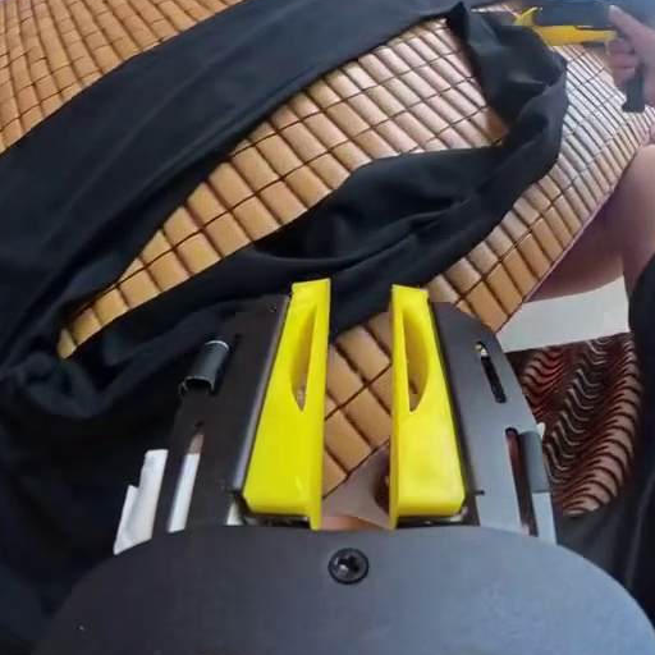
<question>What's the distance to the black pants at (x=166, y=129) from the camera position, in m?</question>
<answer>Measured from the camera, the black pants at (x=166, y=129) is 0.307 m away.</answer>
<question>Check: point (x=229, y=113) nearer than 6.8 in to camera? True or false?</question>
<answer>false</answer>
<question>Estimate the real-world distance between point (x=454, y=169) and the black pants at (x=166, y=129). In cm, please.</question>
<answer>The straight-line distance between point (x=454, y=169) and the black pants at (x=166, y=129) is 29.8 cm.</answer>
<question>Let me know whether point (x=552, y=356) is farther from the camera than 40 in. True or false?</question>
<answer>false</answer>
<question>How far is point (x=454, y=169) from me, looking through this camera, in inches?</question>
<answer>Along the camera's viewing axis, point (x=454, y=169) is 12.9 in out.</answer>
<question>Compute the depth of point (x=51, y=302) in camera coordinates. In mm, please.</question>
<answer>Point (x=51, y=302) sits 271 mm from the camera.</answer>
